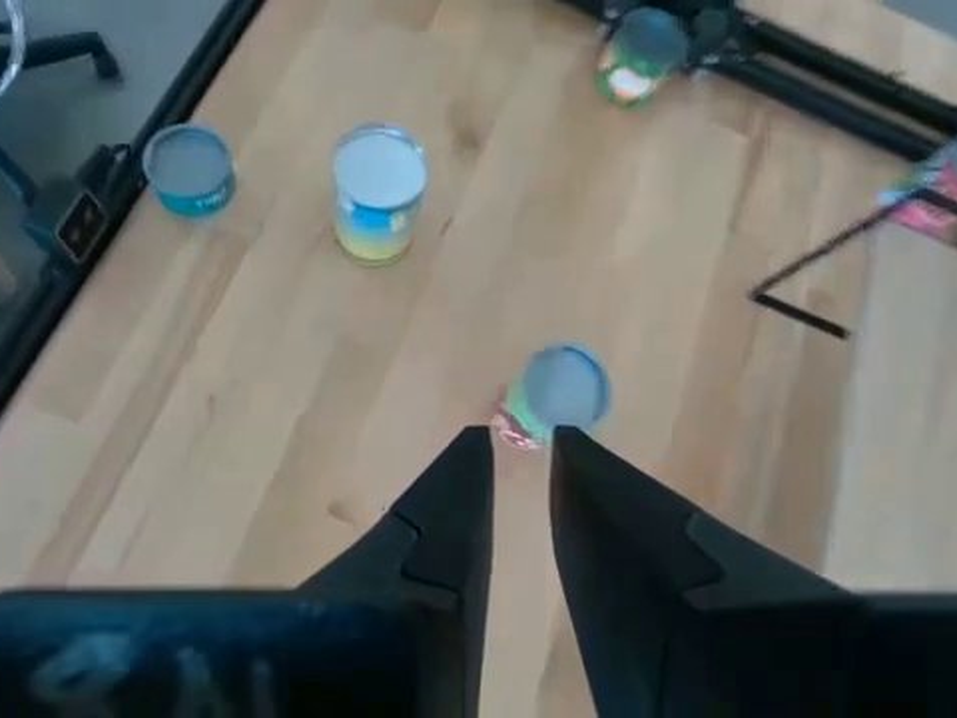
<question>If the green-labelled can near (644, 48) were moved slightly leftward in the frame, would it get farther from the cylindrical silver-topped can near (379, 160) in the image?</question>
<answer>No</answer>
<question>Is a rightward sweep from the image centre the one that risks meeting the green-labelled can near (644, 48)?</question>
<answer>Yes</answer>
